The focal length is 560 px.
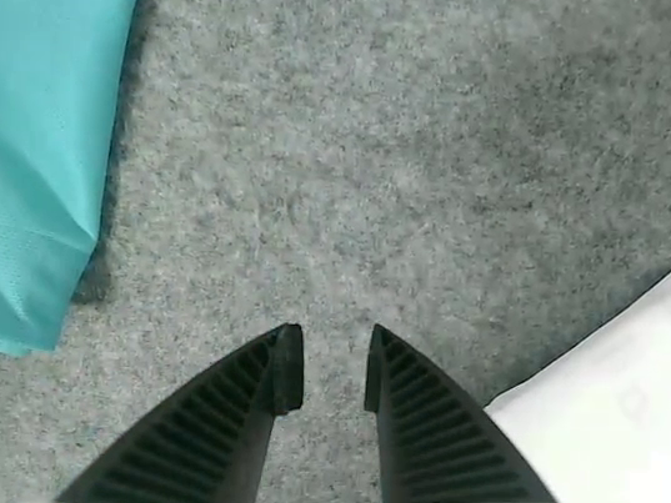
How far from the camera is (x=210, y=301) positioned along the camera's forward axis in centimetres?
23.0

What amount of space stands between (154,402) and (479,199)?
160mm

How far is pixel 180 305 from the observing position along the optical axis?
0.755 feet

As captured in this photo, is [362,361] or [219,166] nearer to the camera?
[219,166]

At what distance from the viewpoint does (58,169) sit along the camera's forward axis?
0.213m

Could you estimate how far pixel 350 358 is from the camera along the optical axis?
0.784 ft

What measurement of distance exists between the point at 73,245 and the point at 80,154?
3.6 cm

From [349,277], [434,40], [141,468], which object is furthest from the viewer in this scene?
[349,277]

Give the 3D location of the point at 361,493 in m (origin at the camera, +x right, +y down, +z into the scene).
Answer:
(0.012, 0.111, 0.258)

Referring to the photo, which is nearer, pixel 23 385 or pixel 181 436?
pixel 181 436

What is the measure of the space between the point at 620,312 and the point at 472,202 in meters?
0.080

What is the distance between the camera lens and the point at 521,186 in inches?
8.63

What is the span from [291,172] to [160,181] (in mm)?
50

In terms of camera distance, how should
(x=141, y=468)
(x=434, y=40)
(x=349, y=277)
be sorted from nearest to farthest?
(x=141, y=468) → (x=434, y=40) → (x=349, y=277)

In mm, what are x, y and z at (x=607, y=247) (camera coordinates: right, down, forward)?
(110, -2, 228)

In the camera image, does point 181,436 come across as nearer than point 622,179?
Yes

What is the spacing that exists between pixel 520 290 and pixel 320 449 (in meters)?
0.112

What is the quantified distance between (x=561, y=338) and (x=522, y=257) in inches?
1.63

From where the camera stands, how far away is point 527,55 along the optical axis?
8.11 inches

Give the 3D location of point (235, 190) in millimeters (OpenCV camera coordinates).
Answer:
(-39, -24, 217)

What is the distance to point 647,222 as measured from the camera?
22.5cm

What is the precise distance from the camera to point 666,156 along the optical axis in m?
0.218

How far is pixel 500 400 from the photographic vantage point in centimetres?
23.8
